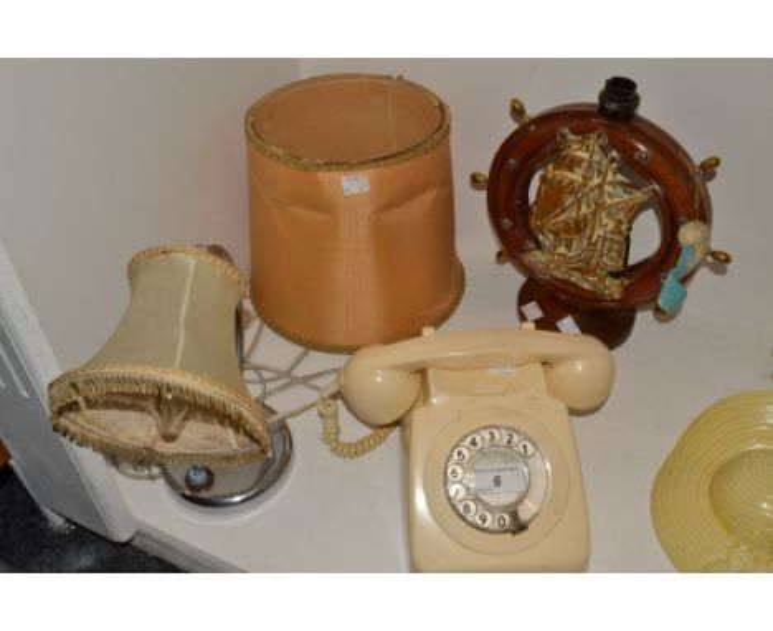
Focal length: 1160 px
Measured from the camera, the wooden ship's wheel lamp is 101.9 centimetres away.
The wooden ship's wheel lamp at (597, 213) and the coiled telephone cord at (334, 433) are 31.5 centimetres apart.
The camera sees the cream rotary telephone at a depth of 98.9 centimetres.
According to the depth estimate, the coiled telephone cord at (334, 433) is 108.4 centimetres from the camera.
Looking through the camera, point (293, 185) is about 103.6 centimetres away.
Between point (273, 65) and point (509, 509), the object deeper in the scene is point (273, 65).
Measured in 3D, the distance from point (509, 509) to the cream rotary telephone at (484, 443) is 6.2 centimetres.
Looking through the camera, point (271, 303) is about 115.0 centimetres away.
